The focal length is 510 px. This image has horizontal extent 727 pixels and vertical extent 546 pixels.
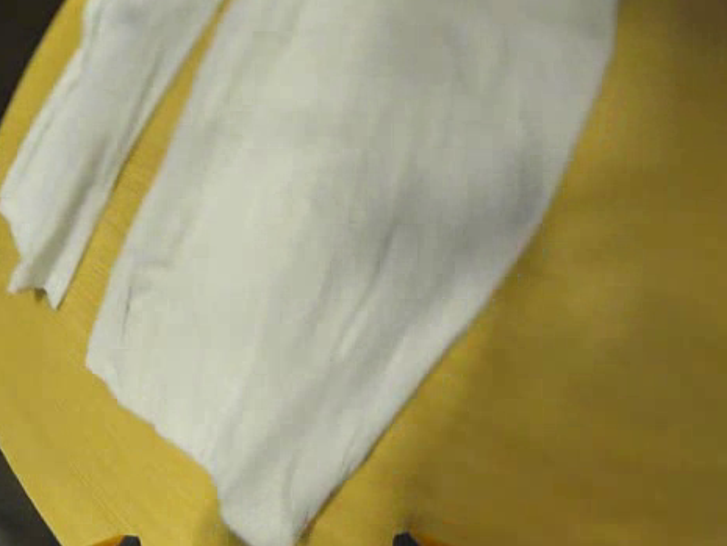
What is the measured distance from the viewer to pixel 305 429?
190 millimetres

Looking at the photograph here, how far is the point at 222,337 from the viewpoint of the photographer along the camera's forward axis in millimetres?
224

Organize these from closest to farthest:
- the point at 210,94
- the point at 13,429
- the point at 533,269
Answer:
the point at 533,269 → the point at 210,94 → the point at 13,429

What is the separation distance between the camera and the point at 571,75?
0.175 m

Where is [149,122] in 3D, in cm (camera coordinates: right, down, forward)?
(-13.7, -11.7, 29.8)

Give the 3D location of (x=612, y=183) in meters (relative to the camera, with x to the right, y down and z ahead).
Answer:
(0.090, -0.037, 0.161)

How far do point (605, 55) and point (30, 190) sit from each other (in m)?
0.445

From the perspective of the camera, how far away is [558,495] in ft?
0.467

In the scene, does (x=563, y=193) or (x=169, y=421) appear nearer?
(x=563, y=193)

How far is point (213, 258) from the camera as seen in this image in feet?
0.777

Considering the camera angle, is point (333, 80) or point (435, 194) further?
point (333, 80)

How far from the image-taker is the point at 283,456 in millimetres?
191

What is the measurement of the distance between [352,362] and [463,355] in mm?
44

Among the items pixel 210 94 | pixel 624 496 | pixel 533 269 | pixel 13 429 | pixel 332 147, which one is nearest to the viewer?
pixel 624 496

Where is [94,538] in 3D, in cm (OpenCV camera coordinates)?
(-16.2, 18.9, 23.8)

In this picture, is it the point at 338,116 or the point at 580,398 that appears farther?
the point at 338,116

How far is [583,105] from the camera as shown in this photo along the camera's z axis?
0.562 ft

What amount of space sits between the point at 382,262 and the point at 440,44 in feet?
0.376

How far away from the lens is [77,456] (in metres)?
0.266

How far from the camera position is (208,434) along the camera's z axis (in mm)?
213

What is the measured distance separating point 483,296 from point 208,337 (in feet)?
0.428

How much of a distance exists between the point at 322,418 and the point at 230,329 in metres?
0.067

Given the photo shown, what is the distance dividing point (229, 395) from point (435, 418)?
0.097 meters
